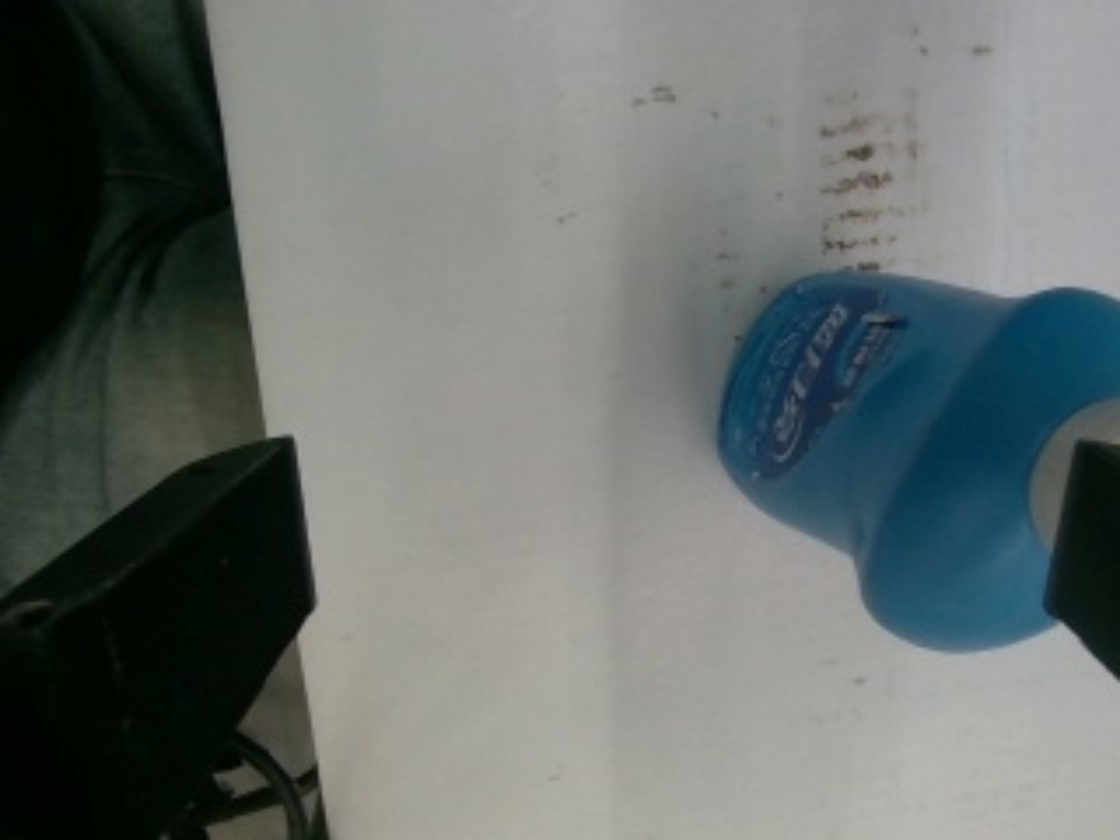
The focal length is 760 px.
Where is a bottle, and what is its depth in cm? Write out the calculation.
Position in the image: (918, 393)
Endpoints: (866, 597), (1112, 301)
Apparent span = sqrt((1112 - 866)**2 + (597 - 301)**2) = 385 px
Real span ~ 8.2 cm
Distance = focal length * real span / apparent span = 760 * 8.2 / 385 = 16.2 cm
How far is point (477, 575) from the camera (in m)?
0.312
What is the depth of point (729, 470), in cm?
29.6
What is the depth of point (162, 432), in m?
0.359
